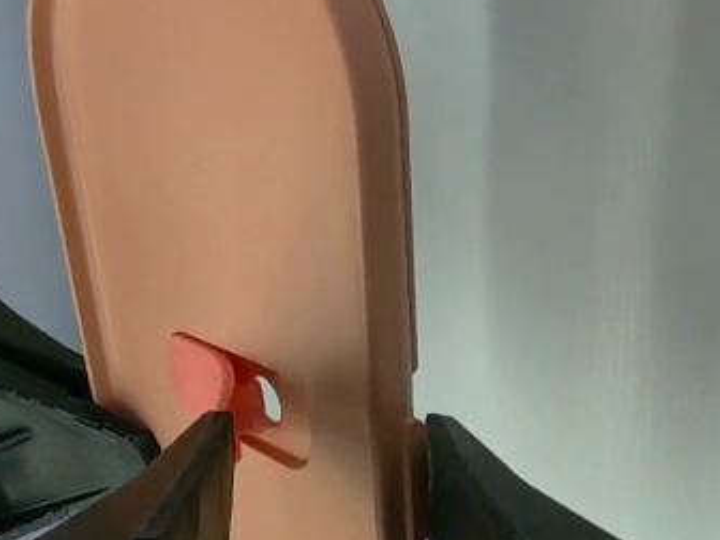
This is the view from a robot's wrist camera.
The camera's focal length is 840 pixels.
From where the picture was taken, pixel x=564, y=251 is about 0.27 m away.
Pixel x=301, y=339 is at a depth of 0.14 m.
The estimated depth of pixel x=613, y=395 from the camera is 0.26 m.
